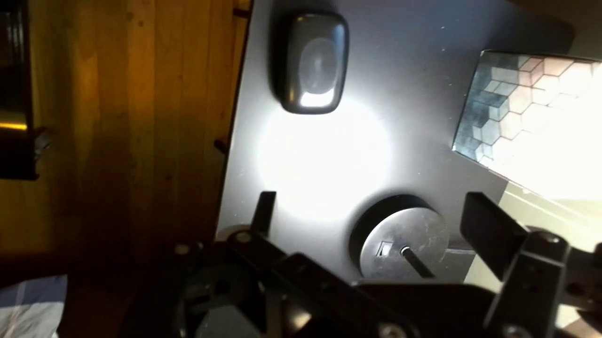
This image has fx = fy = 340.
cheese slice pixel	cheese slice not visible
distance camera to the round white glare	0.368 meters
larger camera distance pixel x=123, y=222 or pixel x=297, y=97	pixel x=123, y=222
